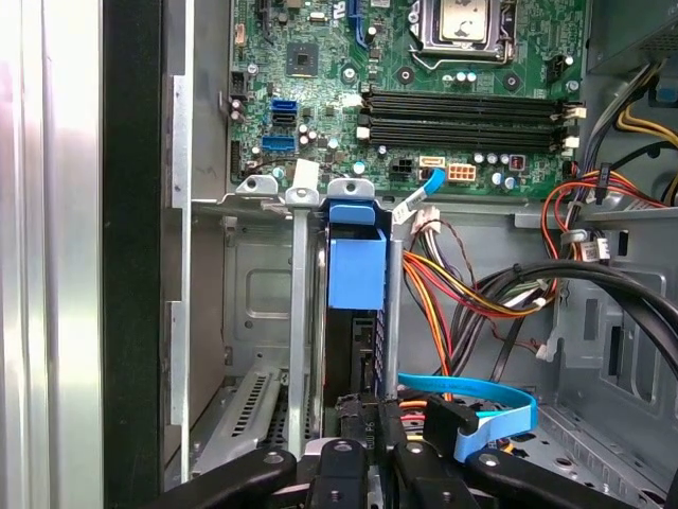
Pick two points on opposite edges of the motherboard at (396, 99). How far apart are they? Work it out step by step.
Real size ≈ 24.9 cm
Edges: (229, 99), (577, 99)
Size in pixels = 577 − 229 = 348 px
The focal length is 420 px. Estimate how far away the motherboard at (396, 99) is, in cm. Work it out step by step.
Distance from the camera = focal length × real size ÷ size in pixels = 420 × 24.9 ÷ 348 = 30.1 cm
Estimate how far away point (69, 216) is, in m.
0.311
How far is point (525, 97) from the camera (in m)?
0.300
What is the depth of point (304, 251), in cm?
16.2
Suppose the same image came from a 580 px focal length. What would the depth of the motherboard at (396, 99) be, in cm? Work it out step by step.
Distance from the camera = focal length × real size ÷ size in pixels = 580 × 24.9 ÷ 348 = 41.5 cm
